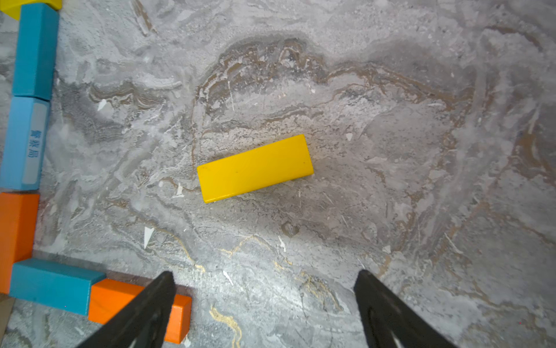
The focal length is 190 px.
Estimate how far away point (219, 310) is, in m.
0.167
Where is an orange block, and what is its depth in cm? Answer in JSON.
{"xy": [113, 294], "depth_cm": 16.9}
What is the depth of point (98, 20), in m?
0.206
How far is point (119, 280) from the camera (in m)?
0.184
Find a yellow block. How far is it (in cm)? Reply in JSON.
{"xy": [279, 162], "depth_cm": 15.2}
